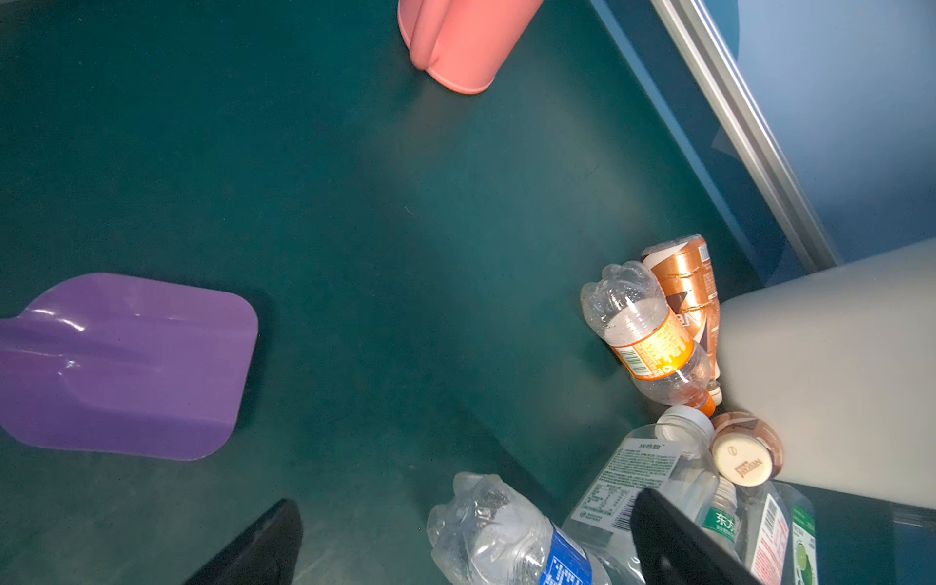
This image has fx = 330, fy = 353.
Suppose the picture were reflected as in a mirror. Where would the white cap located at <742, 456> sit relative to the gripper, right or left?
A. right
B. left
B

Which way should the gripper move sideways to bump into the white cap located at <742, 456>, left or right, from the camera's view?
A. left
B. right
B

